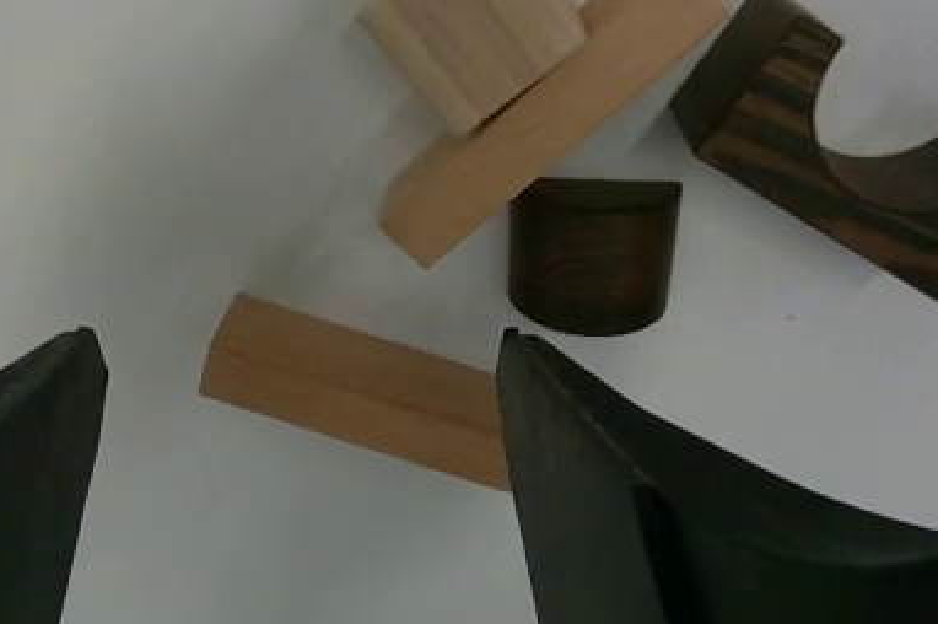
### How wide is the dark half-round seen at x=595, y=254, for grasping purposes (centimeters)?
3.3 centimeters.

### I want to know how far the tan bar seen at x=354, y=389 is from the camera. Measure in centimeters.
21.1 centimeters.

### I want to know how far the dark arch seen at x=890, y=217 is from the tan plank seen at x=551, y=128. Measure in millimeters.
61 millimeters.

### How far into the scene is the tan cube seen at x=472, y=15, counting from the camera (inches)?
6.6 inches.

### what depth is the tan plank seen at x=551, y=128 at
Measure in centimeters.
17.8 centimeters.

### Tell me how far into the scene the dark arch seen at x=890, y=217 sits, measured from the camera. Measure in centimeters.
16.9 centimeters.

